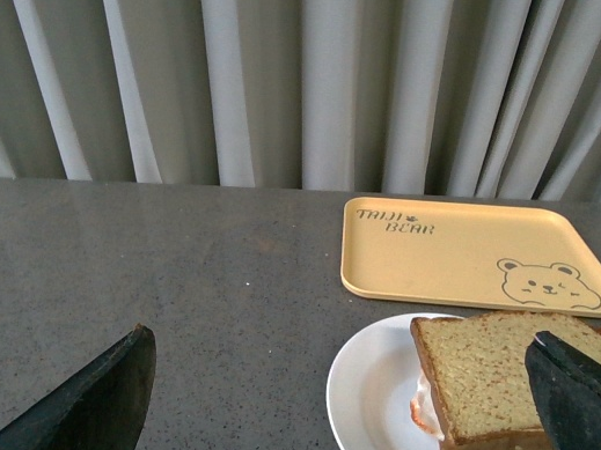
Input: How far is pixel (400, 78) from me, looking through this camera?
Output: ~64.0 cm.
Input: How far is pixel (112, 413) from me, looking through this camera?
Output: ~7.9 cm.
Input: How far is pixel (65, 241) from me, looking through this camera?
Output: ~60.5 cm.
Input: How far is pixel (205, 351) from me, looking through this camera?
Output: ~42.8 cm.
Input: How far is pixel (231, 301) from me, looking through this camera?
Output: ~49.4 cm.
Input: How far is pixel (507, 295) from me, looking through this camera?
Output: ~50.0 cm.
